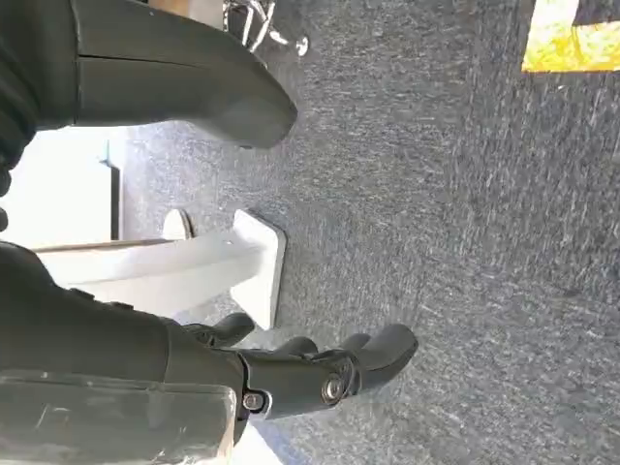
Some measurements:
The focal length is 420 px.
Is the surface at [545, 97] nearer the camera than the surface at [478, 406] is? Return a boolean.
Answer: true
How far from the camera would you say the surface at [402, 149] is?
Answer: about 0.849 metres
Range to the surface at [418, 442]?
Answer: about 0.847 metres
how far is the surface at [418, 442] from the surface at [545, 97] in real life
Answer: about 0.675 metres
Compute the norm of the vector from the surface at [420, 323] to the surface at [191, 145].
Answer: about 1.206 metres
What's the distance to the surface at [420, 323] from the camera position?
Answer: about 0.833 metres
Distance between the surface at [402, 149] and the surface at [478, 406] please
Answer: about 0.498 metres
